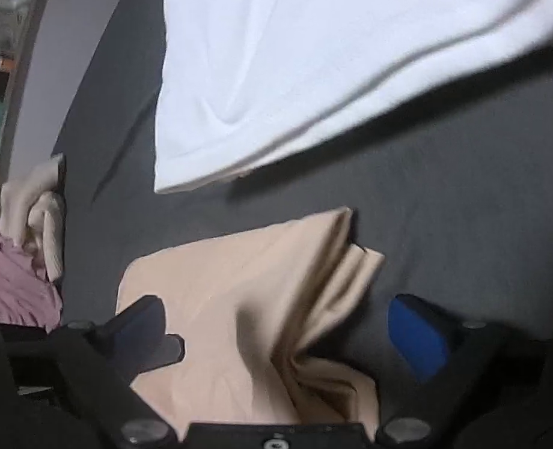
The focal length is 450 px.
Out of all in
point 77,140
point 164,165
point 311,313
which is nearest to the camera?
point 311,313

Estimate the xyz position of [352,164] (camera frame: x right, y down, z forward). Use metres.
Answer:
(0.032, -0.025, 0.184)

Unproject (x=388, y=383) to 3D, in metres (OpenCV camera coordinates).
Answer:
(0.038, 0.054, 0.143)

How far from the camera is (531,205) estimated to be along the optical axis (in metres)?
0.12

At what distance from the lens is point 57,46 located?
3.941 feet

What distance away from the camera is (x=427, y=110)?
153 millimetres

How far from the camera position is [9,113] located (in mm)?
1046

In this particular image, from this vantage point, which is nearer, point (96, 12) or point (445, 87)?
point (445, 87)

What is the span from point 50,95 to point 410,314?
1.30 metres

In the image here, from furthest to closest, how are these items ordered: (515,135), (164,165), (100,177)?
(100,177), (164,165), (515,135)

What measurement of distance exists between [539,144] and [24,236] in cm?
77.2

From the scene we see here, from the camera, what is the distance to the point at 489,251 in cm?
13.1

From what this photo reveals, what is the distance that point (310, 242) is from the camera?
0.534ft

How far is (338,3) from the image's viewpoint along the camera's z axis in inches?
5.33

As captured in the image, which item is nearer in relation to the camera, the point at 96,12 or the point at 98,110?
the point at 98,110

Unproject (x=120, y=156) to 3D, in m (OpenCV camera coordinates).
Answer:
(-0.173, -0.075, 0.475)

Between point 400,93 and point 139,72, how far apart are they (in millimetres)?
400

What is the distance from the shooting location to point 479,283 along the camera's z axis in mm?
133

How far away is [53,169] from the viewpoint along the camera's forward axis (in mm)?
761

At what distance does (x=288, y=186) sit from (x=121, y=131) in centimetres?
32.8

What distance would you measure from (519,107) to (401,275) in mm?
72

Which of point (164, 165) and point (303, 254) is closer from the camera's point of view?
point (303, 254)
